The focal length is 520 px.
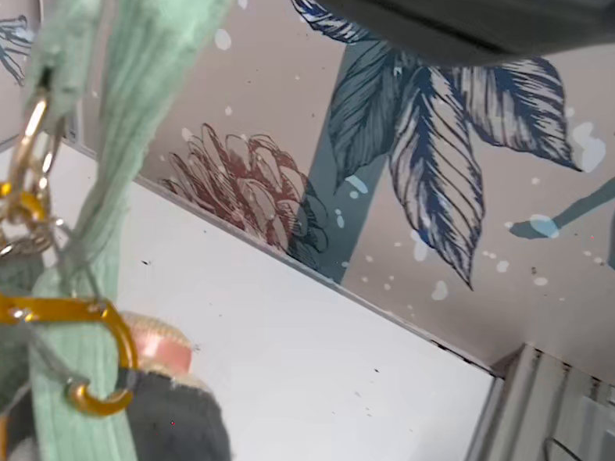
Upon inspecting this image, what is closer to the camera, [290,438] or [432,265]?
[290,438]

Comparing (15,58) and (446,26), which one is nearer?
(446,26)

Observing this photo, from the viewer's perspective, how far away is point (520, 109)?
58.4cm

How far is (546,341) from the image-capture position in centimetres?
67.7

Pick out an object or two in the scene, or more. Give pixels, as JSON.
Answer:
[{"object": "gold clasp", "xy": [34, 136]}, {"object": "orange carabiner", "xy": [34, 308]}, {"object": "grey plush charm", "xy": [187, 460]}]

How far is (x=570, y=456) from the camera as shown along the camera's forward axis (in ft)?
1.89

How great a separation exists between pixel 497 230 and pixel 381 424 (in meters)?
0.24

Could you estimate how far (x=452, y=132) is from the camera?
61.8 centimetres

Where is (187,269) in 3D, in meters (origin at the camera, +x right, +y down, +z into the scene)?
(-0.149, 0.045, 0.636)

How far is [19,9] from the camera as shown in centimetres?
73.4

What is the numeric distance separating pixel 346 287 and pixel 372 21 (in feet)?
2.17

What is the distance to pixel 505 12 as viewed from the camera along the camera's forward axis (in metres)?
0.10

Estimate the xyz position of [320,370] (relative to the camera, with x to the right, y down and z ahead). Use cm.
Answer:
(1.0, 14.2, 57.4)

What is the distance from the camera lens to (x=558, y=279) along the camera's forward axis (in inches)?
25.22

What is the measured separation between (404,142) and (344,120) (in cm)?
7.1

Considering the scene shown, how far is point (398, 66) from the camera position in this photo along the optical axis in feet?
2.00

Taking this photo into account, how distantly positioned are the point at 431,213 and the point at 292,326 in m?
0.20

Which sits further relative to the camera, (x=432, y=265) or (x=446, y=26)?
(x=432, y=265)
